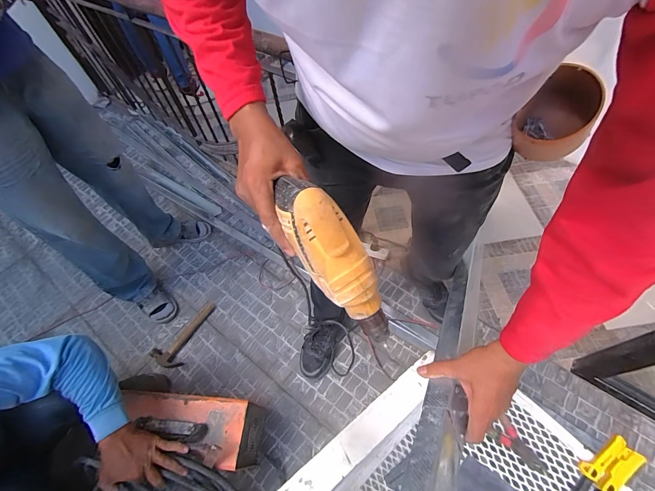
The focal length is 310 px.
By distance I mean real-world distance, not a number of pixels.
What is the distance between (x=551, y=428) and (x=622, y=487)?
0.13m

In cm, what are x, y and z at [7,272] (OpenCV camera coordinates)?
(-147.6, 12.5, 142.7)

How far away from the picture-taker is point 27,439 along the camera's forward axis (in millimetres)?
701

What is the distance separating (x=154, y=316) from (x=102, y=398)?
57.4cm

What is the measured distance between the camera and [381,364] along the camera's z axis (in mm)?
1085

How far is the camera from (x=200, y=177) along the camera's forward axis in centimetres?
166.6

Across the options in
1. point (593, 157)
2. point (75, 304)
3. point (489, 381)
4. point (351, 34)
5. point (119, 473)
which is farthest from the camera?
point (75, 304)

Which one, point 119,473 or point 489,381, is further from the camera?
point 119,473

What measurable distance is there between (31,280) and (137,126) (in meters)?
1.09

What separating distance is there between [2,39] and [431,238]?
1002 mm

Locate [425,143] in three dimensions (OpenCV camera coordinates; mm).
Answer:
(108, -112, 340)

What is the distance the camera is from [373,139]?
346 mm

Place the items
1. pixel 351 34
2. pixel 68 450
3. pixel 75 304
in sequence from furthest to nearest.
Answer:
pixel 75 304, pixel 68 450, pixel 351 34

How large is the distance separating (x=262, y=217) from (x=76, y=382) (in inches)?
25.86

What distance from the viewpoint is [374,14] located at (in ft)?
0.63

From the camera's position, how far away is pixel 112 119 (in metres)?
2.07

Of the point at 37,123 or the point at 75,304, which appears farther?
the point at 75,304

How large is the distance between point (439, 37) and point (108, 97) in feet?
8.73

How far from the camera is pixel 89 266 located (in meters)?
1.00

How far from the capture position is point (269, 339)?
1155 mm

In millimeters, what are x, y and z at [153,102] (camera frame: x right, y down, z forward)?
(-975, -798, 1731)

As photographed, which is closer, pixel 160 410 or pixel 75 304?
pixel 160 410

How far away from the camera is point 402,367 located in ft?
3.53
